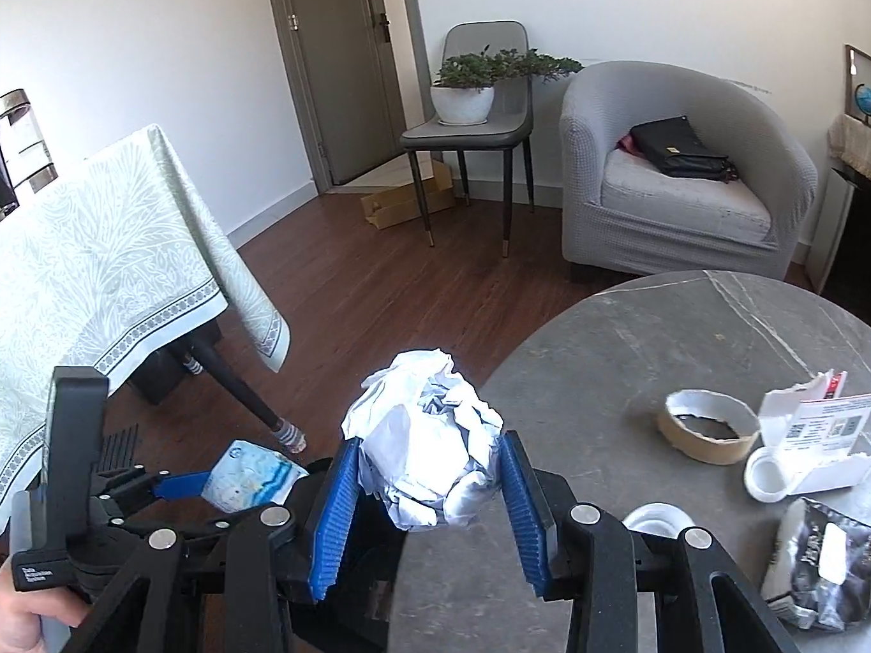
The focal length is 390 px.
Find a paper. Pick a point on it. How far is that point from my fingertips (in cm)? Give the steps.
Where the fingertips would meet: pixel (432, 446), depth ~ 12.9 cm
Paper: pixel (428, 460), depth ~ 10.4 cm
Forward = object depth - fingertip depth = 10.4 - 12.9 = -2.5 cm
Right of the fingertips ~ -0.1 cm
Down from the fingertips ~ -0.3 cm
Straight-line distance = sqrt(forward**2 + right**2 + down**2) = sqrt((-2.5)**2 + (-0.1)**2 + (-0.3)**2) = 2.5 cm
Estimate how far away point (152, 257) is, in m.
0.408
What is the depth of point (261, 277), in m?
1.501
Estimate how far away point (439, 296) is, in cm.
120.0
